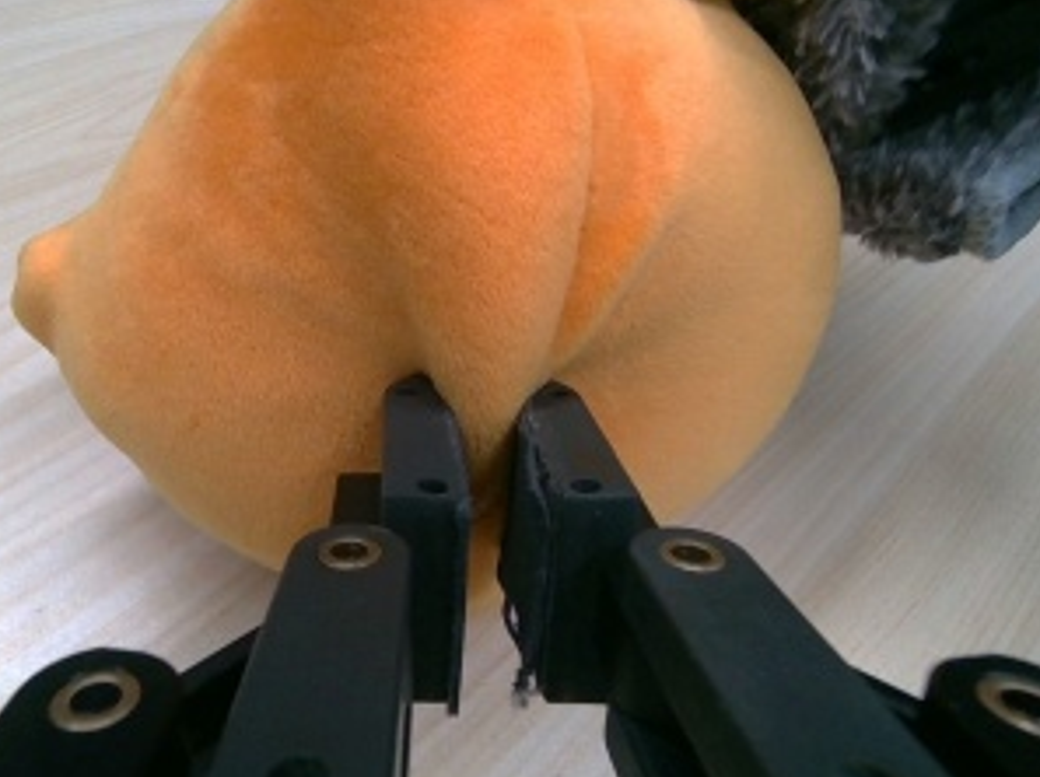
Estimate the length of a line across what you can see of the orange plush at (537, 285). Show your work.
Real size ~ 14.0 cm
Endpoints: (19, 285), (831, 285)
Size in pixels = 831 - 19 = 812 px
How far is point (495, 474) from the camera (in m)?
0.098
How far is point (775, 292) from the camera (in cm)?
10.8
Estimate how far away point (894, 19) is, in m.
0.128
